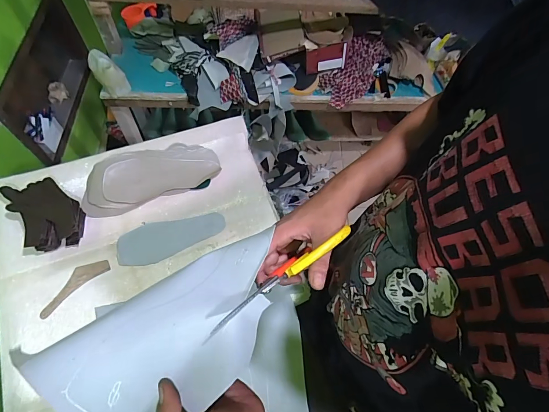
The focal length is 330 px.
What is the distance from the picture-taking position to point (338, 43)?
1.024 meters

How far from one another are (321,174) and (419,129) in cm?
117.9

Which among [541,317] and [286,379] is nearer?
[541,317]

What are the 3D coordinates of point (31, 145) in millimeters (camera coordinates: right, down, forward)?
(-857, -214, 1169)

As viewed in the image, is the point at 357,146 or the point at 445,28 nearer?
the point at 445,28

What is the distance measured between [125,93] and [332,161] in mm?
996

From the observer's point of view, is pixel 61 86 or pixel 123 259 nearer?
pixel 123 259

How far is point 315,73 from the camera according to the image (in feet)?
3.639

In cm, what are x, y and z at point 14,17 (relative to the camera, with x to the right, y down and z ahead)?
(-83.6, -60.5, 106.5)

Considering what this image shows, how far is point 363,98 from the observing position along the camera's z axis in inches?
43.13

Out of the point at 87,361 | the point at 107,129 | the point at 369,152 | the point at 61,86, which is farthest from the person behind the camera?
the point at 107,129

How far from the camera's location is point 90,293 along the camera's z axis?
2.222ft

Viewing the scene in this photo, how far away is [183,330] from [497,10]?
1.184 m

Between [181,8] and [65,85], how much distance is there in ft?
2.240

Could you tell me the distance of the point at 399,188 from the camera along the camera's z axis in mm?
385

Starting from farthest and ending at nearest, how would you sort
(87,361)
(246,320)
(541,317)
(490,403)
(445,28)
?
1. (445,28)
2. (246,320)
3. (87,361)
4. (490,403)
5. (541,317)

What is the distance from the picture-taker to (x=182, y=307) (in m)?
0.342

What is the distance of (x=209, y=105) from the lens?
1.051 m

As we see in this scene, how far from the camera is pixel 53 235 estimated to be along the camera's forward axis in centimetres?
68.4

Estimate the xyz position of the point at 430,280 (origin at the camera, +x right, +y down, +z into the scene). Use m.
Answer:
(0.138, 0.066, 0.294)

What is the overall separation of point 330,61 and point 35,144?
1081 mm

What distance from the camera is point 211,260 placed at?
0.399 metres

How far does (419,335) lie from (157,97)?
1016mm
